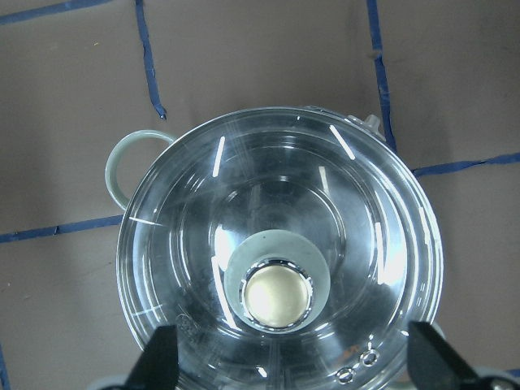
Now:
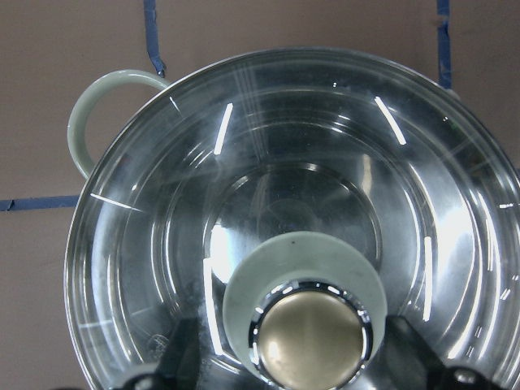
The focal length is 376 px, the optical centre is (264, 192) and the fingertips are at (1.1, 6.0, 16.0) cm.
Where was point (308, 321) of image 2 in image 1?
[275, 283]
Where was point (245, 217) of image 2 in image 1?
[238, 221]
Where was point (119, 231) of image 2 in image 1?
[148, 242]
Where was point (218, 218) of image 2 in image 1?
[219, 224]
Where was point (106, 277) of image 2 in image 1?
[143, 275]
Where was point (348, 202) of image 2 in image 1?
[316, 203]
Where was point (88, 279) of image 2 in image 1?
[132, 278]
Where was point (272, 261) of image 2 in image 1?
[251, 250]
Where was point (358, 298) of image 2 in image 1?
[306, 268]
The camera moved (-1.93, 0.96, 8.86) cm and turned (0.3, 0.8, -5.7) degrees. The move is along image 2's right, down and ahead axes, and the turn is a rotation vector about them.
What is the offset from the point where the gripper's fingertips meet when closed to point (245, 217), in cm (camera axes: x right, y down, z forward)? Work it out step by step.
Same point in image 1: (238, 221)
Lens distortion: small
With the camera's turn undone = (238, 221) rotated by (-0.3, -0.8, 5.7) degrees = (230, 220)
Parallax in x = 230 - 245 = -15 px
Pixels from centre = 230 - 264 = -34 px
Depth = (focal length * move right - pixels from centre * move ahead) / parallax = (376 * (-1.93) - (-34) * 8.86) / (-15) = (-725.68 - (-301.24)) / (-15) = -424.44 / (-15) = 28.3 cm
Right of the camera = (x - centre x) * depth / focal length = (245 - 264) * 28.3 / 376 = -1.4 cm
Down from the camera = (y - centre y) * depth / focal length = (217 - 192) * 28.3 / 376 = 1.9 cm
From the fingertips = (right, down, depth) - fingertips = (-1.4, 1.9, 28.3) - (1.1, 6.0, 16.0) = (-2.5, -4.1, 12.3) cm
Between the fingers? no
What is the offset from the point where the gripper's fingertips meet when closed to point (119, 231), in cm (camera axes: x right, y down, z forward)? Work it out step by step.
Same point in image 1: (148, 242)
Lens distortion: small
With the camera's turn undone = (148, 242) rotated by (-0.3, -0.8, 5.7) degrees = (138, 232)
Parallax in x = 138 - 119 = 19 px
Pixels from centre = 138 - 264 = -126 px
Depth = (focal length * move right - pixels from centre * move ahead) / parallax = (376 * (-1.93) - (-126) * 8.86) / 19 = (-725.68 - (-1116.36)) / 19 = 390.68 / 19 = 20.6 cm
Right of the camera = (x - centre x) * depth / focal length = (119 - 264) * 20.6 / 376 = -7.9 cm
Down from the camera = (y - centre y) * depth / focal length = (231 - 192) * 20.6 / 376 = 2.1 cm
From the fingertips = (right, down, depth) - fingertips = (-7.9, 2.1, 20.6) - (1.1, 6.0, 16.0) = (-9.0, -3.9, 4.6) cm
Between the fingers? no
